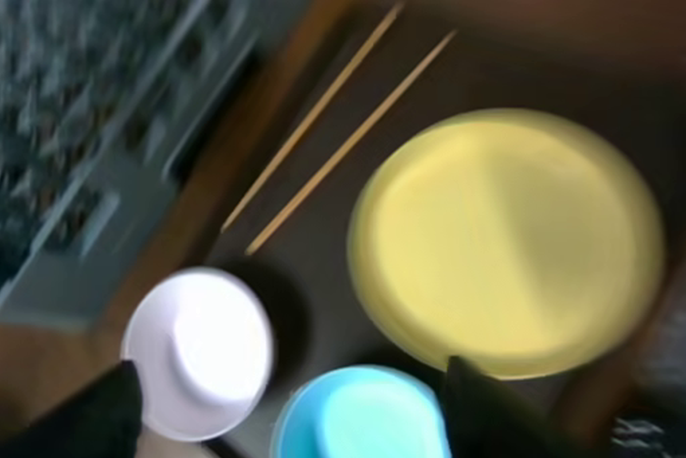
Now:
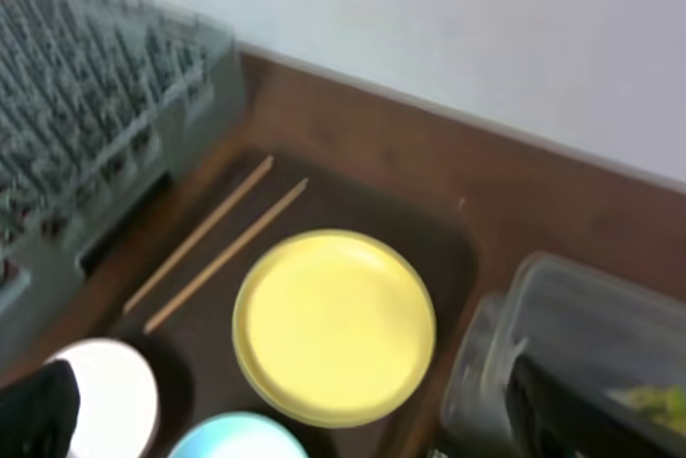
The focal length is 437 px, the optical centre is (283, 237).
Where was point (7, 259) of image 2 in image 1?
[85, 183]
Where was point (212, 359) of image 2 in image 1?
[330, 286]
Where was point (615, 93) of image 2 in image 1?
out of view
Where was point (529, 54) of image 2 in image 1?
out of view
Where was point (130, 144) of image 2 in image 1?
[206, 15]
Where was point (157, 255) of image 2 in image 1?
[256, 158]
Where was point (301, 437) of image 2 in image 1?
[445, 386]
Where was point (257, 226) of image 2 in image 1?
[379, 111]
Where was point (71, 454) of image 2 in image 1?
[187, 386]
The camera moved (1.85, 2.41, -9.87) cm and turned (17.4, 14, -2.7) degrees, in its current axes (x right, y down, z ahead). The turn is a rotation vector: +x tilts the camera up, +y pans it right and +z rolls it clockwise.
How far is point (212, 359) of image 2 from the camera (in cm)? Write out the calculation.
Match in image 1: (330, 286)
Lens distortion: small
Without the rotation = (330, 286) rotated by (-17.4, -14, 2.7) degrees = (215, 431)
Parallax in y = 431 - 359 = 72 px
Pixels from centre = 431 - 237 = 194 px
Depth = (focal length × move down - pixels from centre × move ahead) / parallax = (437 × 2.41 - 194 × (-9.87)) / 72 = (1053.17 - (-1914.78)) / 72 = 2967.95 / 72 = 41.2 cm
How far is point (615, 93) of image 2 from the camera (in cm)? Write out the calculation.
Match in image 1: out of view, so can't triangulate
Depth by eye ≈ 43.0 cm
